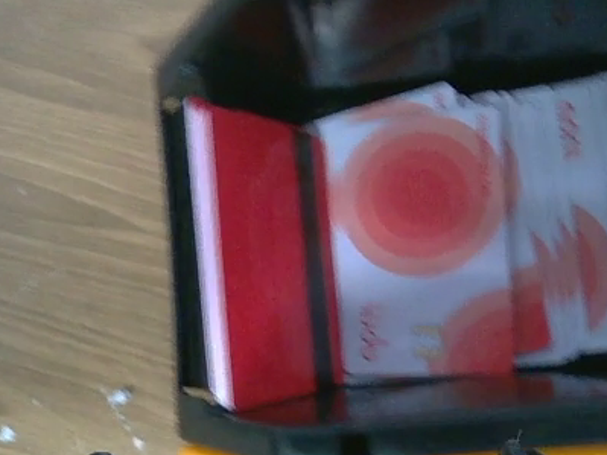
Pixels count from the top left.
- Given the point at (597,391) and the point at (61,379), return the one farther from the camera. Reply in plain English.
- It's the point at (61,379).
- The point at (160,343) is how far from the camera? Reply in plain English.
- 21.5 cm from the camera.
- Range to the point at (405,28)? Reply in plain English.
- It's roughly 17.0 cm from the lens.
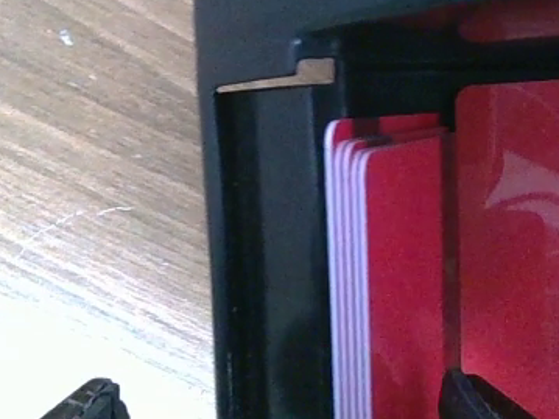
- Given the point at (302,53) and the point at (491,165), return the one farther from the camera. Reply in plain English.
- It's the point at (491,165).
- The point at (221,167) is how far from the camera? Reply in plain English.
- 8.8 cm from the camera.
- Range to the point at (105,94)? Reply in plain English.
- It's roughly 12.0 cm from the lens.
